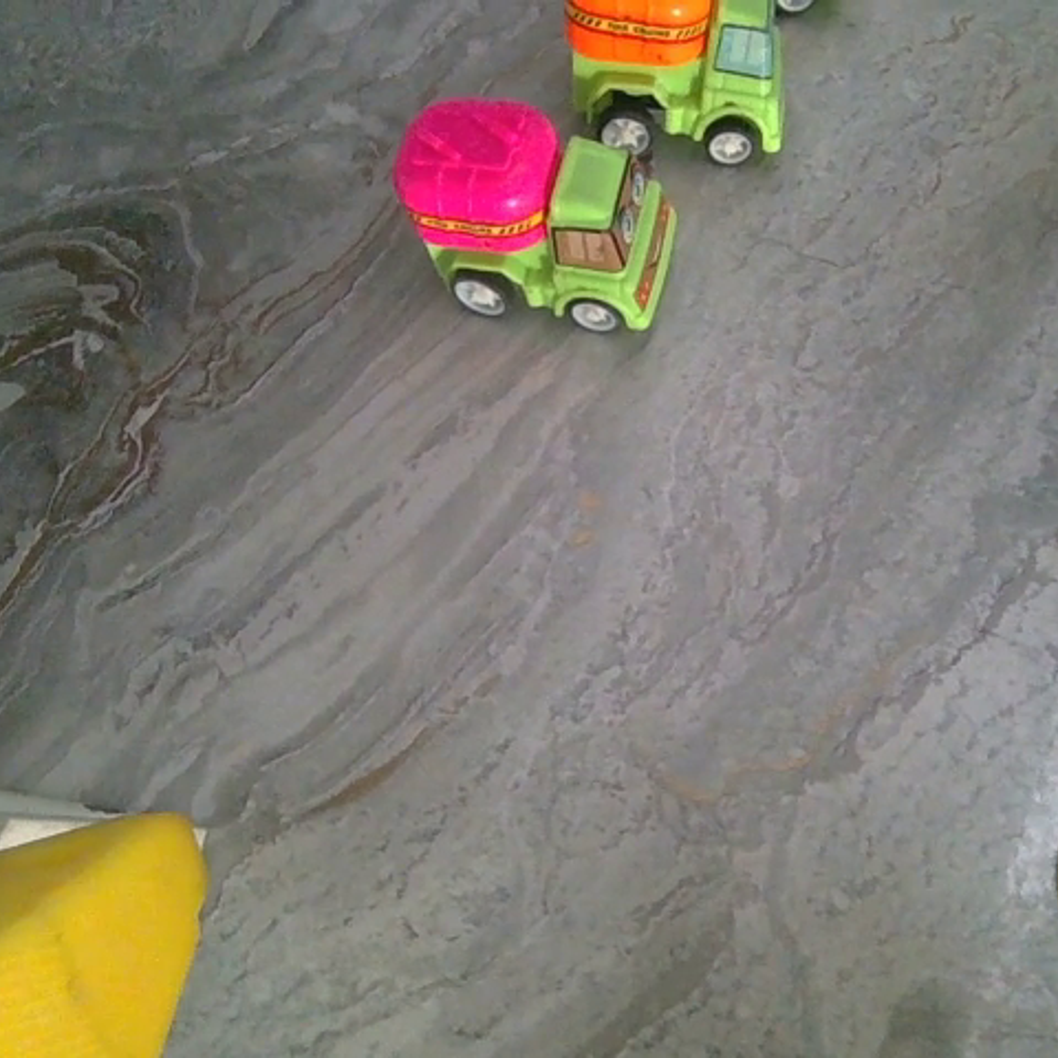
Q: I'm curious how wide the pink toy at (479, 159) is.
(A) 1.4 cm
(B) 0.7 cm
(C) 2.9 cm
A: (C) 2.9 cm
